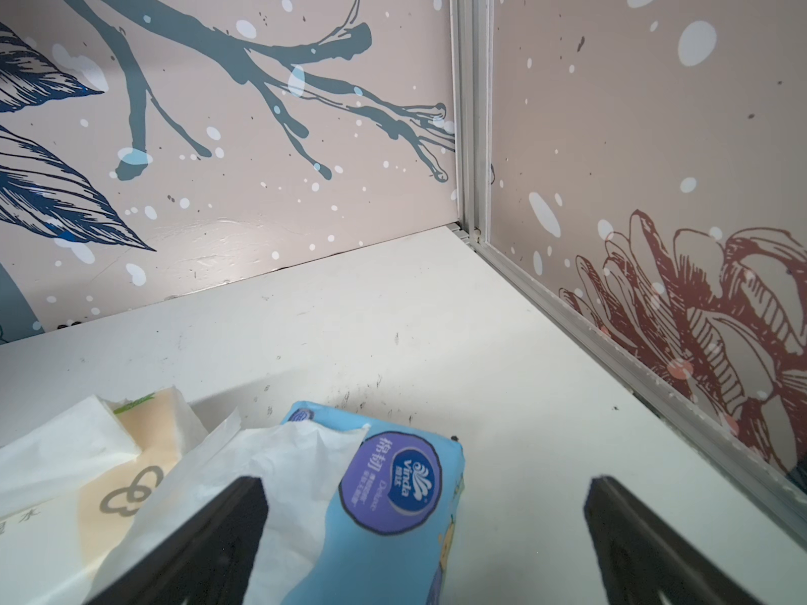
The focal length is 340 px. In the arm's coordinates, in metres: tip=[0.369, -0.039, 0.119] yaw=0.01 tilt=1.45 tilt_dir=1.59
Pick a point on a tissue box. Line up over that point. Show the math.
Tissue box: pixel (392, 509)
Going straight down, the gripper lands at: (433, 579)
Error right in the image: about -0.018 m
Error up in the image: about 0.022 m
Image right, in the arm's axes = (cos(yaw), sin(yaw)) = (cos(0.01), sin(0.01)) = (1.000, 0.010)
Image up, in the arm's axes = (-sin(yaw), cos(yaw)) = (-0.010, 1.000)
Move = error right * image right + error up * image up = -0.018 * (1.000, 0.010) + 0.022 * (-0.010, 1.000) = (-0.018, 0.022) m
Goal = tip + move = (0.369, -0.039) + (-0.018, 0.022) = (0.351, -0.017) m
Distance to move = sqrt((-0.018)^2 + 0.022^2) = 0.028 m
Lined up to begin with (within 0.02 m)? 0.028 >= 0.02, so no
